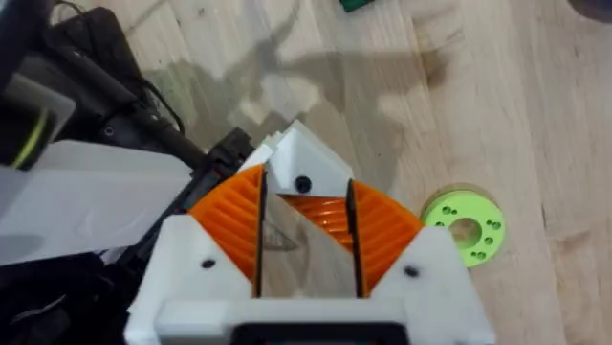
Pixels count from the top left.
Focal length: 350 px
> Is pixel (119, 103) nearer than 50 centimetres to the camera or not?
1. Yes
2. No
1
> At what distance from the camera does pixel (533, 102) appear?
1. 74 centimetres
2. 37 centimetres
2
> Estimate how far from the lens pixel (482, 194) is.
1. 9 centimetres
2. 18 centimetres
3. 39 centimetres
3
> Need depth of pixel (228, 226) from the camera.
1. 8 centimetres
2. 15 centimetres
2
